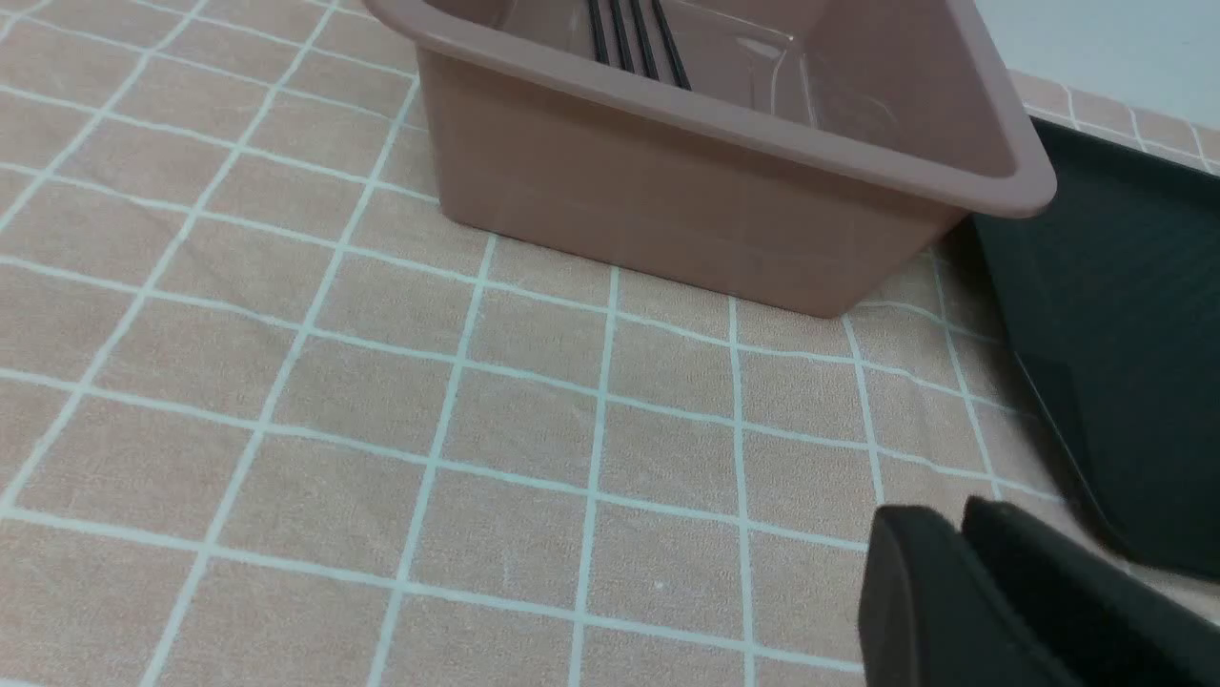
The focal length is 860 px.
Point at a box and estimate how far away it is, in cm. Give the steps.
Position in the image: (668, 201)
Opposite edges: (436, 158), (1048, 158)
Apparent size = 1048 − 436 = 612 px
Actual size ≈ 21.3 cm
Distance from the camera = focal length × actual size ÷ apparent size = 860 × 21.3 ÷ 612 = 29.9 cm
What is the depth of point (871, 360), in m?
0.343
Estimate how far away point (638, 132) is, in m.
0.273
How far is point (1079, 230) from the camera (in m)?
0.441
